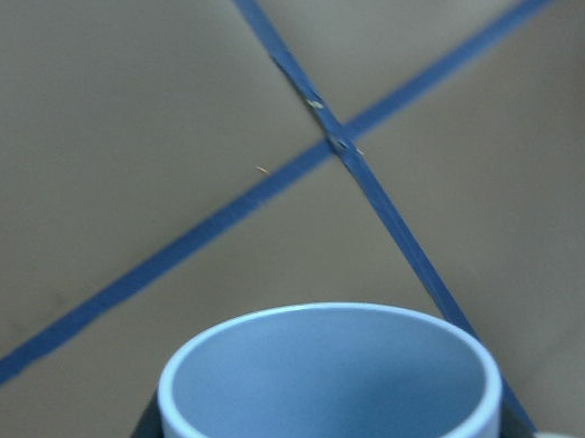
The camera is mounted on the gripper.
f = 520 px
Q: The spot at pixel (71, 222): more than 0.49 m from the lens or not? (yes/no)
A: No
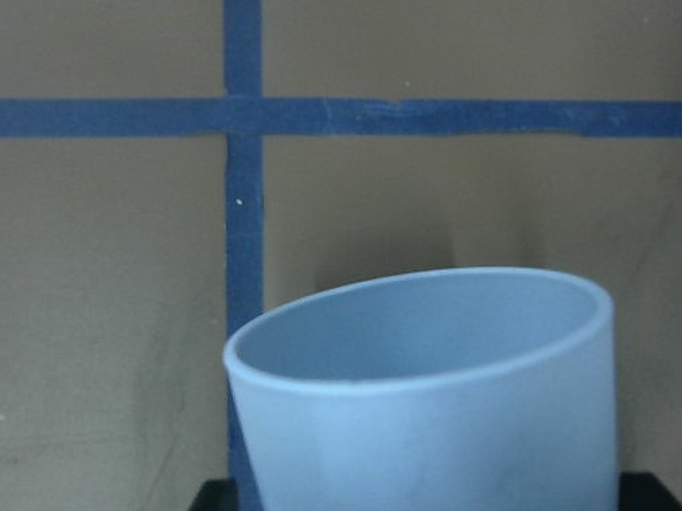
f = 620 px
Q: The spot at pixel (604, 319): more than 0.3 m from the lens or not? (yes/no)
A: No
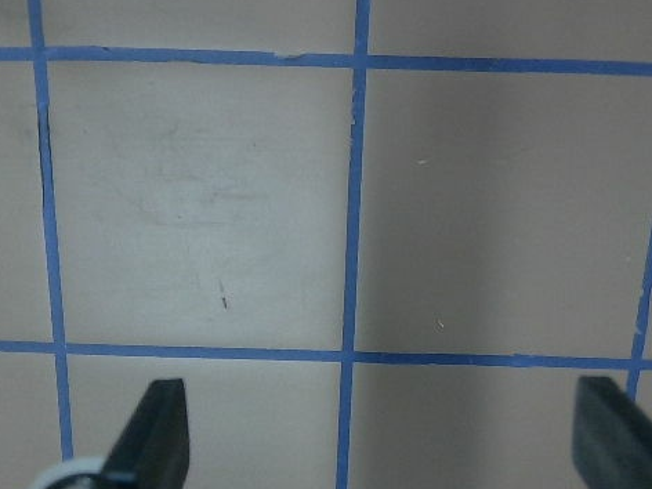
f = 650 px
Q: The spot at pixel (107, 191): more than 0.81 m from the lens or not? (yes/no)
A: No
